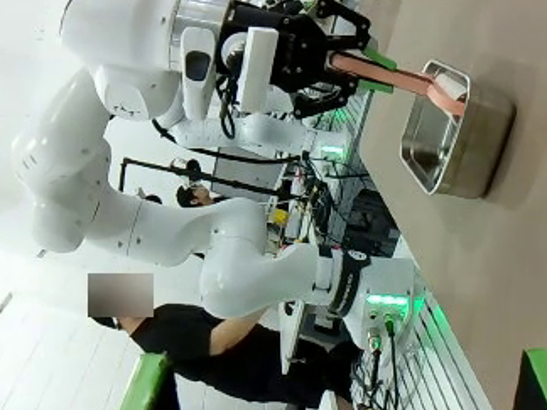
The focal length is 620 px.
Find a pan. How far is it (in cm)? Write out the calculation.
Pixel: (458, 149)
Endpoints: (436, 194), (474, 81)
Size in pixels = sqrt((474 - 436)**2 + (194 - 81)**2) = 119 px
Actual size ~ 11.7 cm
Distance = focal length * actual size / size in pixels = 620 * 11.7 / 119 = 61.0 cm
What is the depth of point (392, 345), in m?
1.124
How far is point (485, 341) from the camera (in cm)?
54.5
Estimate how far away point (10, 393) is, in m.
2.946
